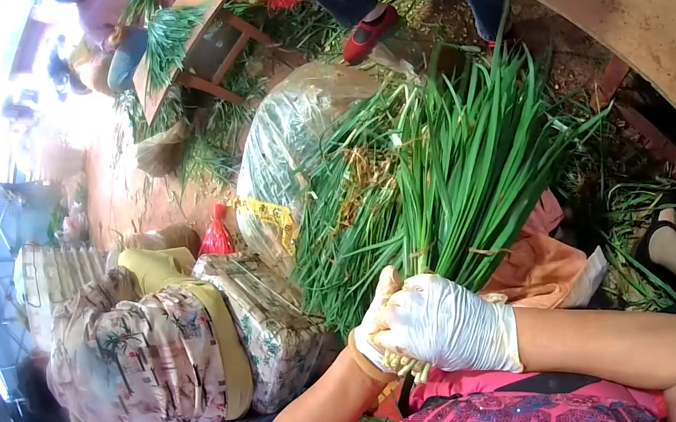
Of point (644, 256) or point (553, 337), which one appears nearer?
point (553, 337)

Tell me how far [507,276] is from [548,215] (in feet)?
0.464

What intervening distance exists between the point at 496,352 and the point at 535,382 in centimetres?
5.3

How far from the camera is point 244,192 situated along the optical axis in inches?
36.33

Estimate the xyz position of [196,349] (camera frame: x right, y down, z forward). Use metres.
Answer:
(-0.364, 0.323, 0.684)

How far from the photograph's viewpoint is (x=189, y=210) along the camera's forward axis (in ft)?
4.803

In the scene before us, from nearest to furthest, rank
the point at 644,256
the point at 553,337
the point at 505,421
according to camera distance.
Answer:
the point at 505,421
the point at 553,337
the point at 644,256

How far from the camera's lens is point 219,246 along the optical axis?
1.245 meters

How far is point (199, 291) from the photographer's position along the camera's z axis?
79.7cm

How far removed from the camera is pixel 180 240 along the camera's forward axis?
1303mm

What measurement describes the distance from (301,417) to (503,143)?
1.341 ft

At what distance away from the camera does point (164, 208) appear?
161.6 centimetres

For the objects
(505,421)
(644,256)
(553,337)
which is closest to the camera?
(505,421)

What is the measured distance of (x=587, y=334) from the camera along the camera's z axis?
7.65 inches

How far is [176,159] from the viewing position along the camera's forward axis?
1.550m

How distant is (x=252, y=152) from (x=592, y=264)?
2.772 feet

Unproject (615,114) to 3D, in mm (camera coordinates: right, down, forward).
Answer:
(685, -268, 568)

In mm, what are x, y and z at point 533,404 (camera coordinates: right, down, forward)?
(142, 151, 181)

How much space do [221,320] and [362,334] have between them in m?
0.610

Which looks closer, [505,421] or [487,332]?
[505,421]

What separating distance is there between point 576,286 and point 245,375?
819mm

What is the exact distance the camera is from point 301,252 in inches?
33.30
